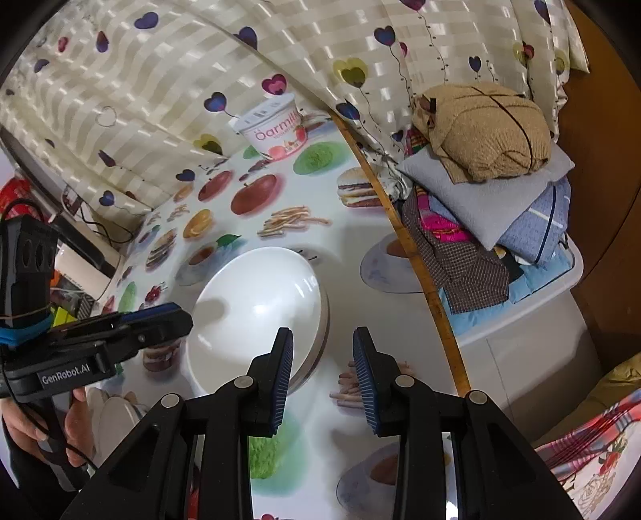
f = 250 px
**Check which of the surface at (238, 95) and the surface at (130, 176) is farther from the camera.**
surface at (130, 176)

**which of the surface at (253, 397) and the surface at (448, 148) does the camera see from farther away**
surface at (448, 148)

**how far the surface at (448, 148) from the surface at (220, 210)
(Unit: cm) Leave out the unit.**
41.6

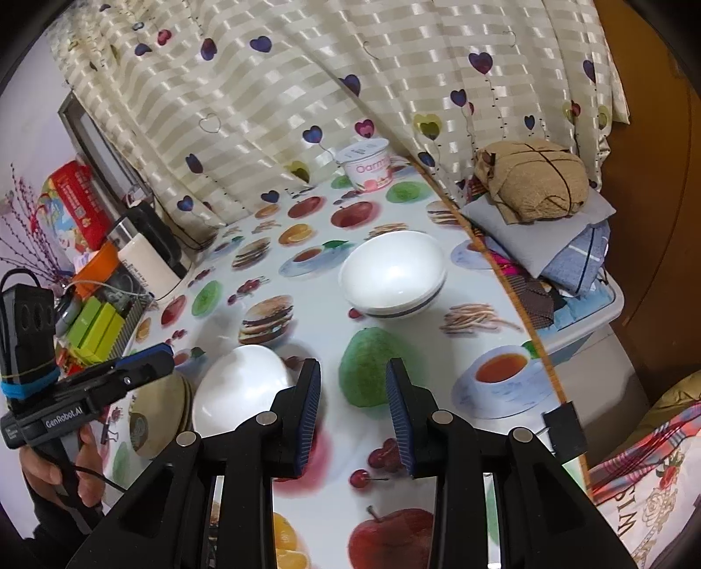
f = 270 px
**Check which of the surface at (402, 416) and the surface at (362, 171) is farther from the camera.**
surface at (362, 171)

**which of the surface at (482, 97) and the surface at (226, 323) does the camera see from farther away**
surface at (482, 97)

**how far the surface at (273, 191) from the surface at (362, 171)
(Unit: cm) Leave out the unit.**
27.8

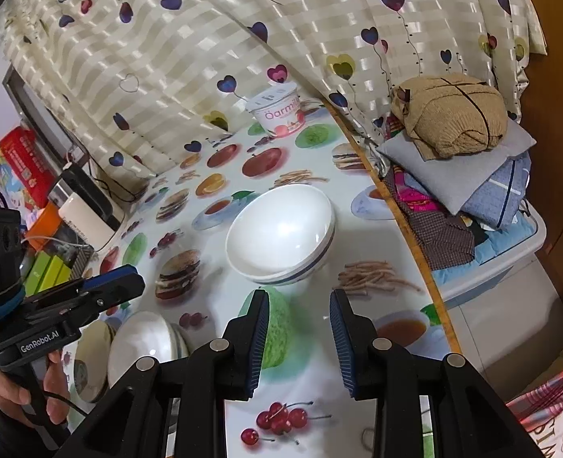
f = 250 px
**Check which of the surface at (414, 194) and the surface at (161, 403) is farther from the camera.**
surface at (414, 194)

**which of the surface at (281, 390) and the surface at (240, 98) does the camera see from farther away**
surface at (240, 98)

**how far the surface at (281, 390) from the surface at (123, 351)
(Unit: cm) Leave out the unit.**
17.1

